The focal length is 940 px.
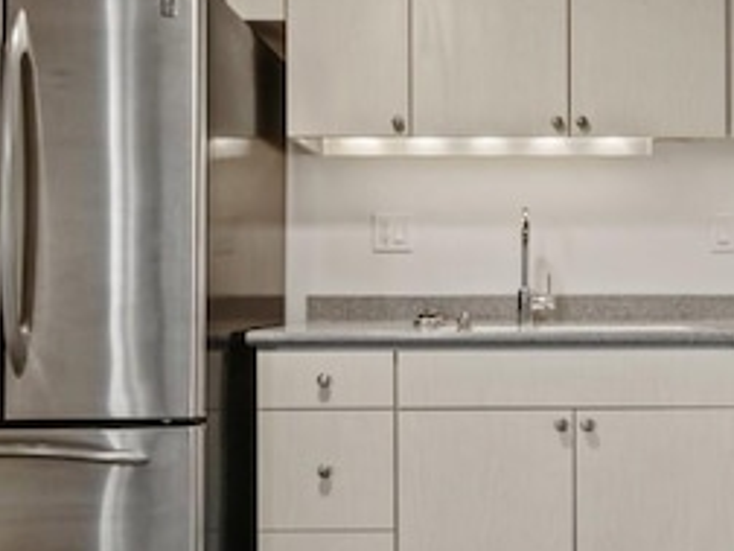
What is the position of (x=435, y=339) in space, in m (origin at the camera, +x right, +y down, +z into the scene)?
(0.18, 0.16, 2.31)

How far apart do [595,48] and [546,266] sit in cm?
67

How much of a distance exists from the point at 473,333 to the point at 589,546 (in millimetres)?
598

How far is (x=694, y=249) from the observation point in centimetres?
272

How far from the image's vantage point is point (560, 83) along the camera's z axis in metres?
2.55

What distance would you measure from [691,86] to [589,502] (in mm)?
1169

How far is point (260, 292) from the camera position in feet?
8.64

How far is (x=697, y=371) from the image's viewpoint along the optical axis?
2.20 meters

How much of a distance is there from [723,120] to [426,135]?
0.83m

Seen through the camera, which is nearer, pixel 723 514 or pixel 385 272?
pixel 723 514

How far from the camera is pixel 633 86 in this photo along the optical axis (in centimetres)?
252

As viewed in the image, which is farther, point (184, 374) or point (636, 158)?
point (636, 158)

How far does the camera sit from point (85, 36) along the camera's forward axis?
214 cm

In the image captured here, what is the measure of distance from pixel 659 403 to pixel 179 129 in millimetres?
1281

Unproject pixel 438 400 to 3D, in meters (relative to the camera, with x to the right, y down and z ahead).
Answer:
(0.18, 0.31, 2.31)

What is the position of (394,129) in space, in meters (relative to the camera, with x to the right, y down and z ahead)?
(0.09, -0.40, 2.63)

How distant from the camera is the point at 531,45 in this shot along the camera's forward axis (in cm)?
257

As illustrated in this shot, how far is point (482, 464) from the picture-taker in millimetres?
2294

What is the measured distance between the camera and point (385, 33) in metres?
2.64

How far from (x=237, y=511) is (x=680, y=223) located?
1.50m

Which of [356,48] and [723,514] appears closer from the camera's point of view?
[723,514]
